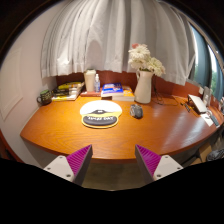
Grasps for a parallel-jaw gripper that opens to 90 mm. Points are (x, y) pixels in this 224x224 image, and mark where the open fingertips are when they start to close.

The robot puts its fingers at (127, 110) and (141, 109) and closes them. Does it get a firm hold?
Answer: Yes

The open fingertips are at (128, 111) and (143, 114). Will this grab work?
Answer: Yes

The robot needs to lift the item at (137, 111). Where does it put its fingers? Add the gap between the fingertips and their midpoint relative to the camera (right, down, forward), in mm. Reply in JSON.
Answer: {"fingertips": [[128, 112], [143, 113]], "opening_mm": 87, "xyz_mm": [130, 6, 461]}

